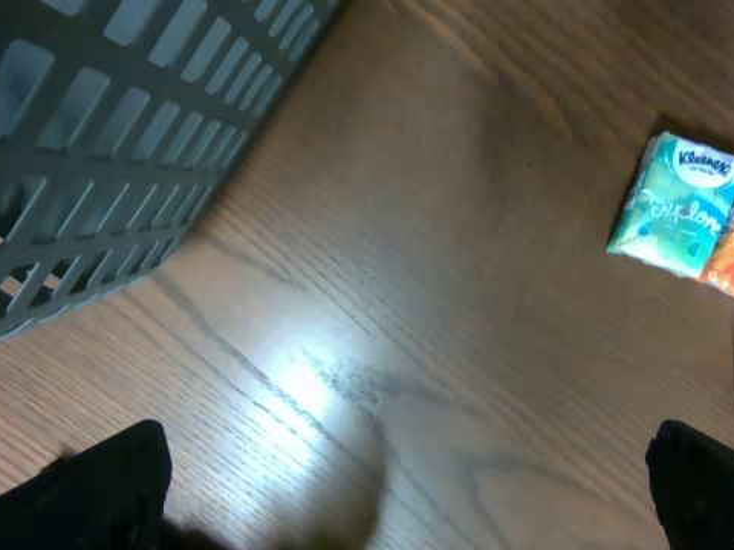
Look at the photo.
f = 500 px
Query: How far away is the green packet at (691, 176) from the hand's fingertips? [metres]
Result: 0.265
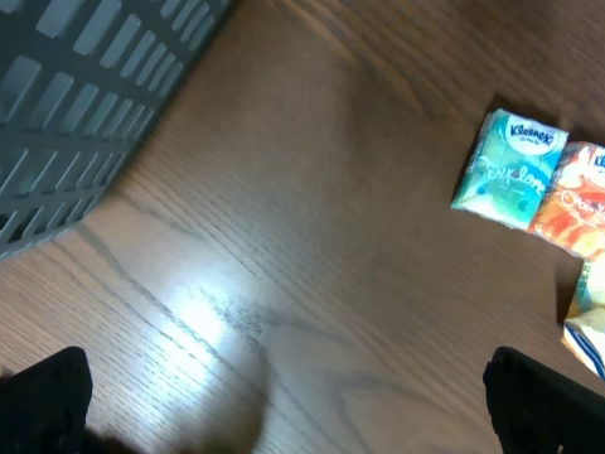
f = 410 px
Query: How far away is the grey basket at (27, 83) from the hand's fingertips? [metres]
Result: 0.141
